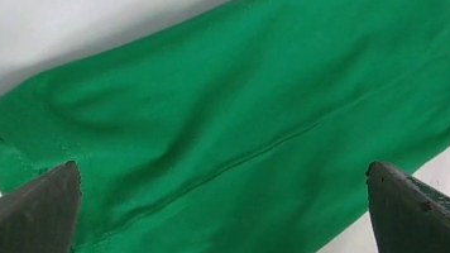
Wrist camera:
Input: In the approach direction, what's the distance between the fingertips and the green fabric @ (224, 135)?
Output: ~9.0 cm
